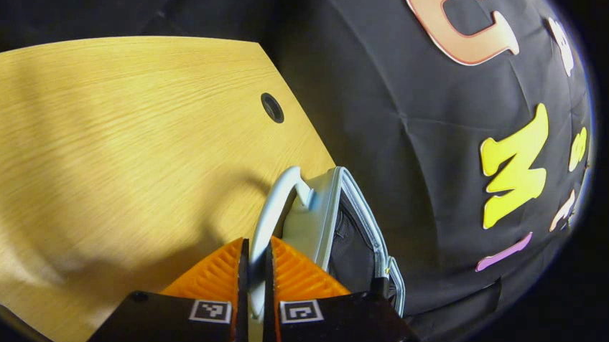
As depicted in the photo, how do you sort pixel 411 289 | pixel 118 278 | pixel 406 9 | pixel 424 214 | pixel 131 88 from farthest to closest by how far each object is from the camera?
pixel 411 289 > pixel 424 214 > pixel 406 9 > pixel 131 88 > pixel 118 278

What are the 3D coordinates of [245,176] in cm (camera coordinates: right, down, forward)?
(-5.6, 0.6, 21.4)

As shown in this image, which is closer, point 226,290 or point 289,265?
point 226,290

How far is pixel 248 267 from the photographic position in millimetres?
113

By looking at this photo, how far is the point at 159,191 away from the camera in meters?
0.126

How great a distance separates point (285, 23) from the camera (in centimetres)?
34.9

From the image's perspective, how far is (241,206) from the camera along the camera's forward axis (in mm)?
194

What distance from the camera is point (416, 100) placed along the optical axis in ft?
1.277

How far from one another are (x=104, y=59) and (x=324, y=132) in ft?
1.361

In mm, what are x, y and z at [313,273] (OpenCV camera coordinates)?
(7, 60, 106)

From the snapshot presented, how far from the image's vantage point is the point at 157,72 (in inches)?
5.74

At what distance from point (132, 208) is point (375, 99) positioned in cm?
42.5

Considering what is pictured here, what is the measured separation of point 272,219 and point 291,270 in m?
0.043

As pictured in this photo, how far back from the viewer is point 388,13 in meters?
0.301

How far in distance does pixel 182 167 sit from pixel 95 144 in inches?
2.68

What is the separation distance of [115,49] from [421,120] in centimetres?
49.1

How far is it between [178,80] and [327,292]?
8.39 inches

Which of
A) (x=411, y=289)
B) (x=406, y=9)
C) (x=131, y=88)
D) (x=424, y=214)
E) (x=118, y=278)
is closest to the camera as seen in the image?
(x=118, y=278)

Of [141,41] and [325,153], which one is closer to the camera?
[141,41]

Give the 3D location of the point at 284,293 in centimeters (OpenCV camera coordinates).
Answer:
(-0.6, 6.3, 8.8)

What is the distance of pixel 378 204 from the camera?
21.44 inches

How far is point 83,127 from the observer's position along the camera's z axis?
8.3 cm

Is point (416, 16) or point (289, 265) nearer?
point (289, 265)
